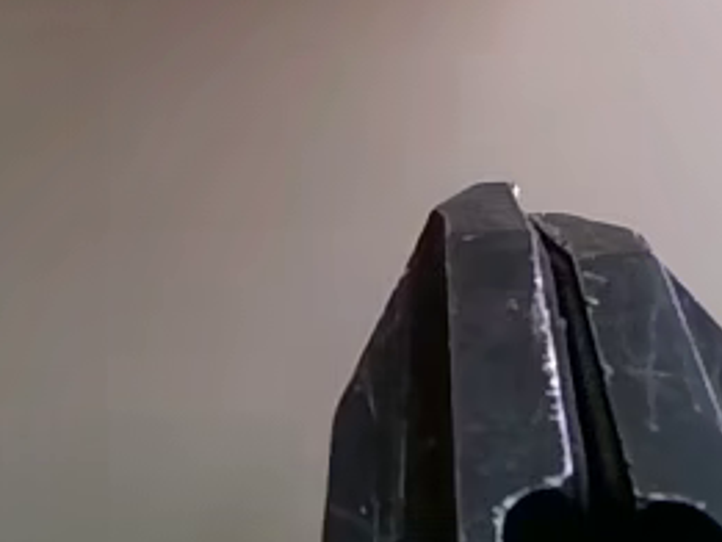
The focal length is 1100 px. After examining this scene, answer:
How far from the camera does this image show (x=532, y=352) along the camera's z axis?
69 mm

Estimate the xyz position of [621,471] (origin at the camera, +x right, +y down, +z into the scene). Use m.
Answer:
(0.015, 0.012, 0.063)

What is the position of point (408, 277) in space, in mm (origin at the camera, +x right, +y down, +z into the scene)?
(4, 0, 82)

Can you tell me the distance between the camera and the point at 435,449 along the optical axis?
65 millimetres

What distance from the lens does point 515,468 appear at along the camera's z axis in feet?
0.203

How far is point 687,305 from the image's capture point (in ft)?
0.249

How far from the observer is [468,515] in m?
0.060

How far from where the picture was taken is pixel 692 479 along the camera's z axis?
6.2 centimetres

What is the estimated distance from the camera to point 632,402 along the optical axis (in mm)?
67

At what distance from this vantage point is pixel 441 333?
0.072 meters

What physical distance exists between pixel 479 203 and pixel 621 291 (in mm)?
15

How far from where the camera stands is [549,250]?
8.1 centimetres

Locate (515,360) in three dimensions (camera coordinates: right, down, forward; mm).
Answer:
(10, 6, 69)
